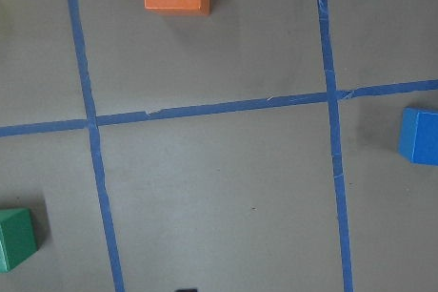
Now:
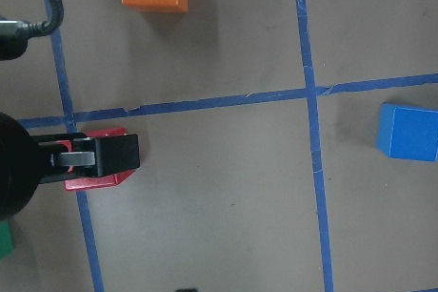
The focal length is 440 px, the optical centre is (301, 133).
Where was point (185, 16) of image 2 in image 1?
[207, 20]
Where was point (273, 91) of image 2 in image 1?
[294, 94]
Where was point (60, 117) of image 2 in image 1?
[83, 121]
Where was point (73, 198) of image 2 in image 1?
[96, 201]
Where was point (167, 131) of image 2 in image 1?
[188, 134]
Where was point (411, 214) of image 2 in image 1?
[433, 219]
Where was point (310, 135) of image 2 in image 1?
[331, 139]
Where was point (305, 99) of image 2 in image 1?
[326, 103]
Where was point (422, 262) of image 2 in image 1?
out of view
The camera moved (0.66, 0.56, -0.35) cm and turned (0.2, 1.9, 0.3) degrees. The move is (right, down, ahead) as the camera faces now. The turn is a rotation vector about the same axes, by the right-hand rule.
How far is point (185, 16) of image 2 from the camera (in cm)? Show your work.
Same point in image 1: (207, 20)
Lens distortion: small
With the camera's turn undone = (207, 20) rotated by (-0.2, -1.9, -0.3) degrees = (191, 21)
Disparity in x = 191 − 185 = 6 px, too small to triangulate
Depth ≈ 43.6 cm
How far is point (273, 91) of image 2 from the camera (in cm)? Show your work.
Same point in image 1: (294, 94)
Lens distortion: small
With the camera's turn undone = (294, 94) rotated by (-0.2, -1.9, -0.3) degrees = (279, 96)
Disparity in x = 279 − 273 = 6 px, too small to triangulate
Depth ≈ 45.3 cm
